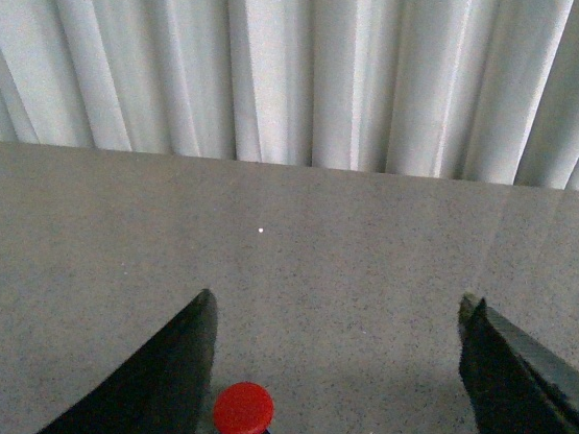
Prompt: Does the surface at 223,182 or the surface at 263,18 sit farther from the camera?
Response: the surface at 223,182

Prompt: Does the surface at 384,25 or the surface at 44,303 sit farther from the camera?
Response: the surface at 384,25

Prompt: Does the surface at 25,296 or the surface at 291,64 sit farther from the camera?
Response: the surface at 291,64

